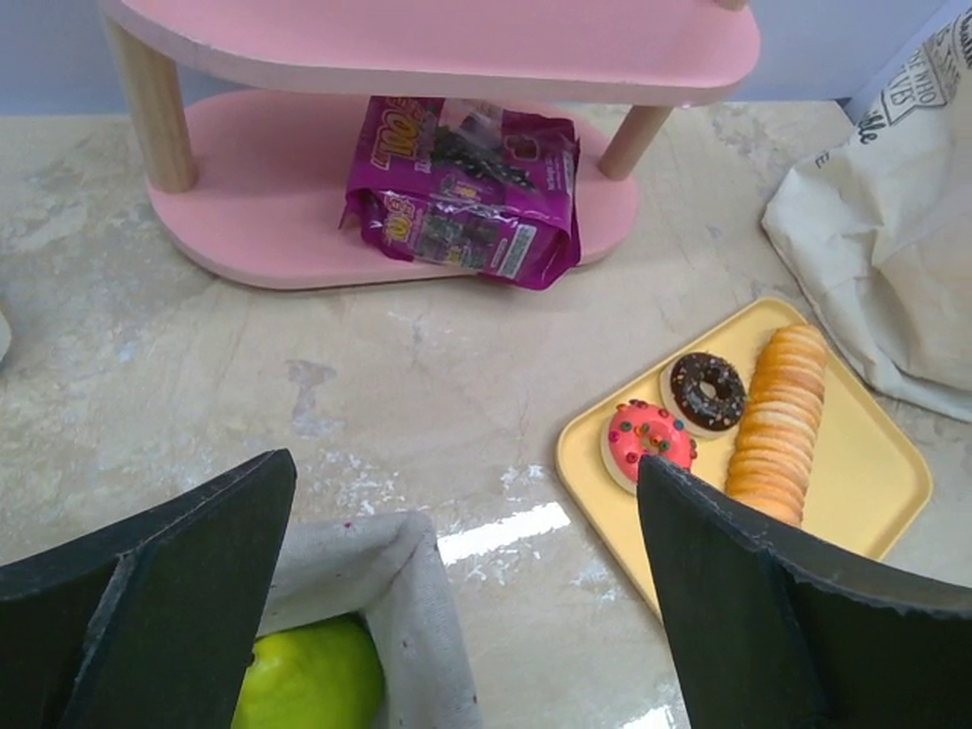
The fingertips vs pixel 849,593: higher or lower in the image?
higher

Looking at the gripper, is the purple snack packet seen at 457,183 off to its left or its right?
left

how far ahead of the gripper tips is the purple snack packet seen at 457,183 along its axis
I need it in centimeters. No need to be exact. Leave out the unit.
27

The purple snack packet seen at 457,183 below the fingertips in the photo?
no

